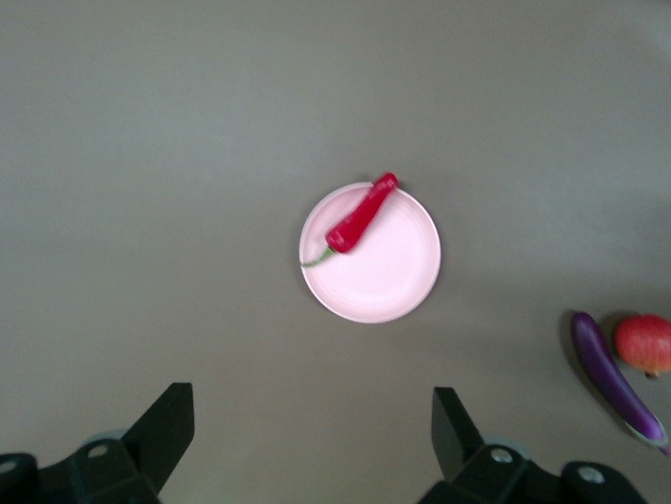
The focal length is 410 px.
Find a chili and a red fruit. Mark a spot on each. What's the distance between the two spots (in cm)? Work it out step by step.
Chili: pixel (360, 215), depth ≈ 55.5 cm
Red fruit: pixel (644, 341), depth ≈ 53.4 cm
Difference across the image ≈ 41.2 cm
Depth difference = 55.5 - 53.4 = 2.1 cm
Total distance = sqrt(difference across the image^2 + depth difference^2) = sqrt(41.2^2 + 2.1^2) = 41.3 cm
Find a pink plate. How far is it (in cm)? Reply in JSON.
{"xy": [394, 273], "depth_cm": 59.6}
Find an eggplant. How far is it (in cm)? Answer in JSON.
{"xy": [614, 378], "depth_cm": 56.2}
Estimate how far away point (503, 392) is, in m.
0.616
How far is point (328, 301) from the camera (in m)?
0.596
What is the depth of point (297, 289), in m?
0.615
